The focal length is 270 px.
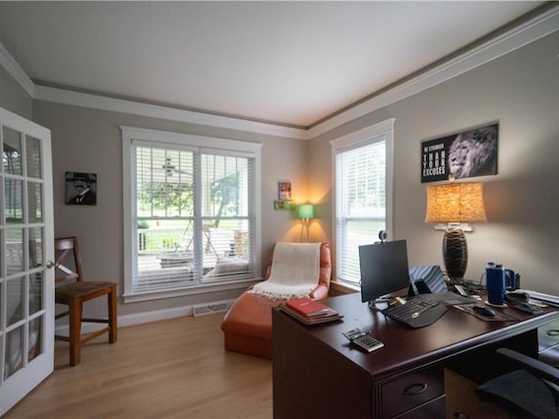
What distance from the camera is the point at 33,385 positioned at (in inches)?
75.9

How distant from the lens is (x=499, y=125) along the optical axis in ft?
6.67

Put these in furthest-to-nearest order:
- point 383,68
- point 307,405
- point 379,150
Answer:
point 379,150 → point 383,68 → point 307,405

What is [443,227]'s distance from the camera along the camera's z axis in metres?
2.36

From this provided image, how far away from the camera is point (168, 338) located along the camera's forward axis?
272cm

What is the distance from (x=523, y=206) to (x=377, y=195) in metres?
1.32

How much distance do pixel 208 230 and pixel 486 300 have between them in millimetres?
2899

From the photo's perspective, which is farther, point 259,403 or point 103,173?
point 103,173

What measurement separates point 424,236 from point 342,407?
200 cm

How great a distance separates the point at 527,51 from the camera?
1899mm

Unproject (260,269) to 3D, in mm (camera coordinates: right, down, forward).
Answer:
(-280, 853, 3790)

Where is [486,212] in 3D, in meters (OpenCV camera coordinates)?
(1.62, 0.03, 2.11)

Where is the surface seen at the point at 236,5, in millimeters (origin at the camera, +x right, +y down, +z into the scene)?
(-279, -1318, 1706)

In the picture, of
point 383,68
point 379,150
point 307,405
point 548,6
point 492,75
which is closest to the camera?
point 307,405

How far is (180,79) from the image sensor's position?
2.63 metres

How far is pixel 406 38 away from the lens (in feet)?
6.82

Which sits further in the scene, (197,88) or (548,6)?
(197,88)

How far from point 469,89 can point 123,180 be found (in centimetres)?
352

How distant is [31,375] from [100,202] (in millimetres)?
1655

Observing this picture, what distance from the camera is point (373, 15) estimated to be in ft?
5.97

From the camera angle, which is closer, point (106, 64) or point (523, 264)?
point (523, 264)

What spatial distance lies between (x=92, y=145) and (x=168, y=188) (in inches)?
35.9

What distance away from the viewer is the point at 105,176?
295cm
